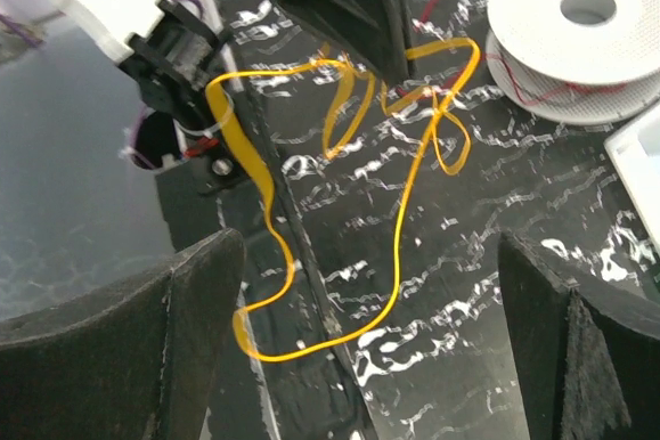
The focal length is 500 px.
Q1. find the forward offset of the white spool from the fingertips along the tool axis
(Unit: centimeters) Number only.
A1. 34.4

